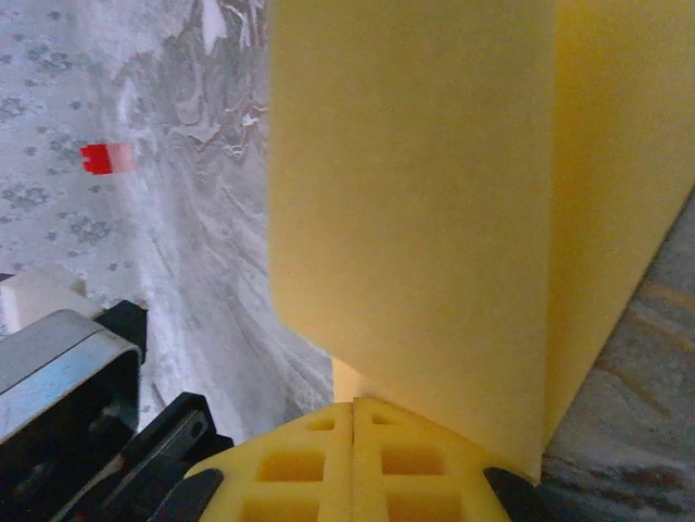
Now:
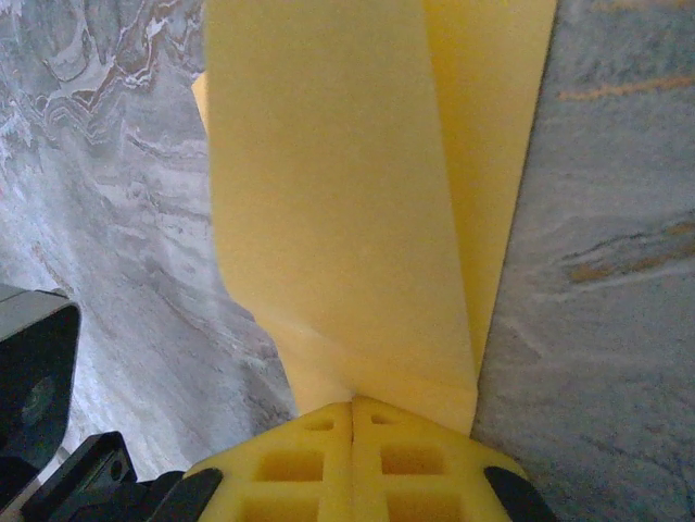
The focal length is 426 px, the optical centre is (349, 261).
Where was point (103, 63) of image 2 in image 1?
[211, 126]
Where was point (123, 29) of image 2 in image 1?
[227, 109]
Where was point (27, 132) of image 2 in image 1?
[154, 145]
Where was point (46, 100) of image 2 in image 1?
[169, 130]
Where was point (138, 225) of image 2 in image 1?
[223, 256]
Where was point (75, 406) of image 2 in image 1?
[167, 361]
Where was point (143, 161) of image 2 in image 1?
[232, 212]
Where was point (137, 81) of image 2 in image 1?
[233, 151]
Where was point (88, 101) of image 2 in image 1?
[197, 147]
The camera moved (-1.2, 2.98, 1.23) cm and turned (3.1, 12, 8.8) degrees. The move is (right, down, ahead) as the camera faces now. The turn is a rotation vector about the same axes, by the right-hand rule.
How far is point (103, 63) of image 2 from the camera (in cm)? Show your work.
In image 1: (211, 126)
Lens distortion: small
Without the rotation = (211, 126) rotated by (-3.1, -12, -8.8) degrees = (87, 170)
Parallax in y = 170 − 63 = 107 px
Pixels from centre = 170 − 261 = -91 px
Depth = (focal length × move down − pixels from centre × move ahead) / parallax = (426 × 2.98 − (-91) × 1.23) / 107 = (1269.48 − (-111.93)) / 107 = 1381.41 / 107 = 12.9 cm
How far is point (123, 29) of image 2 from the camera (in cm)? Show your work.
In image 1: (227, 109)
Lens distortion: small
Without the rotation = (227, 109) rotated by (-3.1, -12, -8.8) degrees = (103, 151)
Parallax in y = 151 − 29 = 122 px
Pixels from centre = 151 − 261 = -110 px
Depth = (focal length × move down − pixels from centre × move ahead) / parallax = (426 × 2.98 − (-110) × 1.23) / 122 = (1269.48 − (-135.3)) / 122 = 1404.78 / 122 = 11.5 cm
